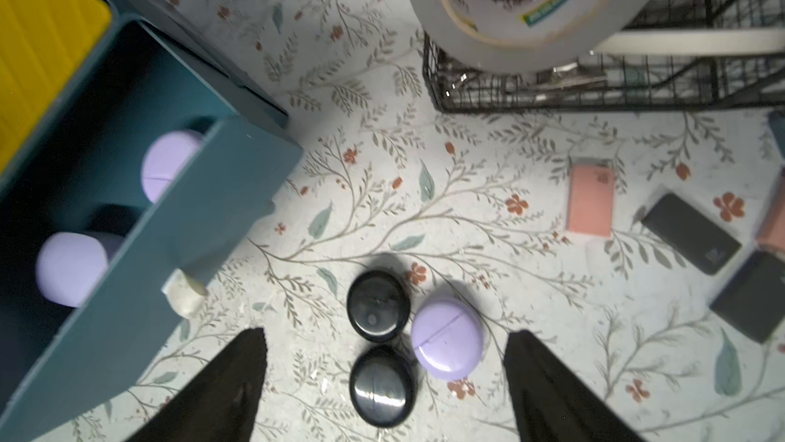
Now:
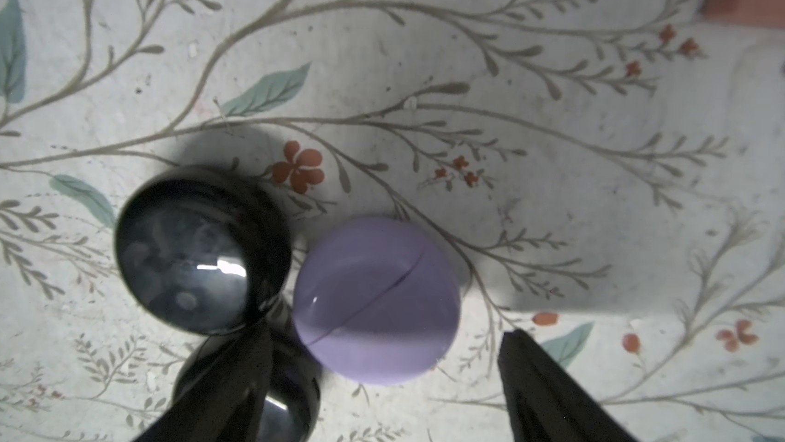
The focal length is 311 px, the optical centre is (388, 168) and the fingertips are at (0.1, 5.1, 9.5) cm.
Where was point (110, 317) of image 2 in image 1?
[317, 341]
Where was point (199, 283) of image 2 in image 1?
[378, 312]
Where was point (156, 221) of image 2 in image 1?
[367, 283]
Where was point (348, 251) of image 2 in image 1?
[436, 305]
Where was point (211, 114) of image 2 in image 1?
[386, 249]
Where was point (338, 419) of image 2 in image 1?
[419, 429]
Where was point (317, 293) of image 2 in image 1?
[421, 326]
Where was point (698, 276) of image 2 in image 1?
[602, 348]
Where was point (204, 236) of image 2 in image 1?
[384, 292]
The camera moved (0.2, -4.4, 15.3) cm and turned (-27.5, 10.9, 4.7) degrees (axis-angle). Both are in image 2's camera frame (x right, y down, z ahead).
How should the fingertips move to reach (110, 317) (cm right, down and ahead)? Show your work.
In image 1: (317, 341)
Lens distortion: small
Without the rotation = (317, 341) rotated by (27.5, -10.9, -4.7) degrees = (272, 188)
Disparity in x = 272 - 110 = 162 px
Pixels from centre = 272 - 388 = -116 px
Depth = (focal length * move right - pixels from centre * move ahead) / disparity = (311 * 0.2 - (-116) * 15.3) / 162 = (62.2 - (-1774.8)) / 162 = 1837 / 162 = 11.3 cm
Right of the camera: about -10.1 cm
Down from the camera: about 5.1 cm
Offset = (right, down, depth) - fingertips = (-10.1, 5.1, 11.3) - (0.1, 5.1, 9.5) = (-10.2, 0.0, 1.8) cm
Would the fingertips close on that exact spot? no
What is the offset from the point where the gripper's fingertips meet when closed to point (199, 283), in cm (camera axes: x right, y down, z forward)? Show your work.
In image 1: (378, 312)
Lens distortion: small
Without the rotation = (378, 312) rotated by (27.5, -10.9, -4.7) degrees = (326, 157)
Disparity in x = 326 - 199 = 127 px
Pixels from centre = 326 - 388 = -62 px
Depth = (focal length * move right - pixels from centre * move ahead) / disparity = (311 * 0.2 - (-62) * 15.3) / 127 = (62.2 - (-948.6)) / 127 = 1010.8 / 127 = 8.0 cm
Right of the camera: about -4.8 cm
Down from the camera: about 2.7 cm
Offset = (right, down, depth) - fingertips = (-4.8, 2.7, 8.0) - (0.1, 5.1, 9.5) = (-4.9, -2.4, -1.5) cm
Would the fingertips close on that exact spot? no
